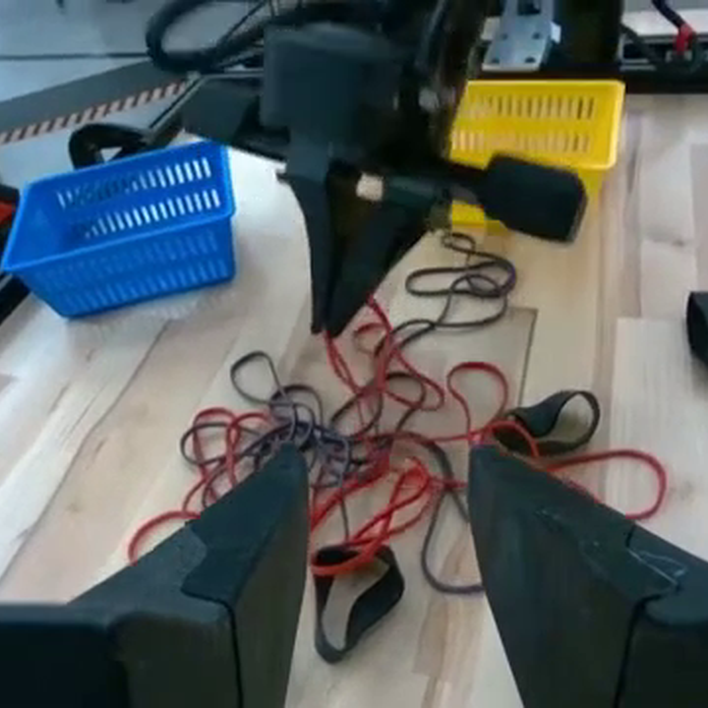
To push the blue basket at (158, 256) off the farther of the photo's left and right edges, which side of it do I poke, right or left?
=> left
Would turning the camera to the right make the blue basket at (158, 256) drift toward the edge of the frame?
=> yes
